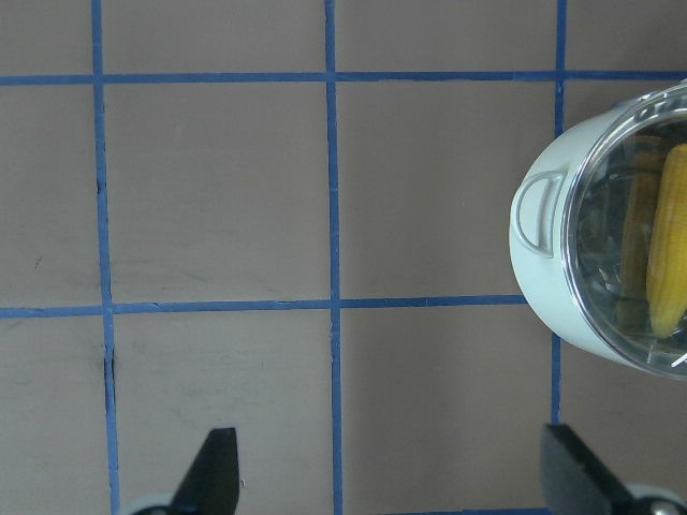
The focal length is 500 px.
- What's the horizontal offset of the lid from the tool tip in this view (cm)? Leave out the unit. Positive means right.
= 27
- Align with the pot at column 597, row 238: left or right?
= right
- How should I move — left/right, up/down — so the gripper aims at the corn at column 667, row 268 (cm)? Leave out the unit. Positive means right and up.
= (28, 2)
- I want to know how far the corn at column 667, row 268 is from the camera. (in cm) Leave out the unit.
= 46
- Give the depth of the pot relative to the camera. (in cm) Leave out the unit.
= 50
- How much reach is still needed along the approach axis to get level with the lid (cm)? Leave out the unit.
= 35
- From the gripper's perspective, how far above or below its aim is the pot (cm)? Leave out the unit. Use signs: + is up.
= 4
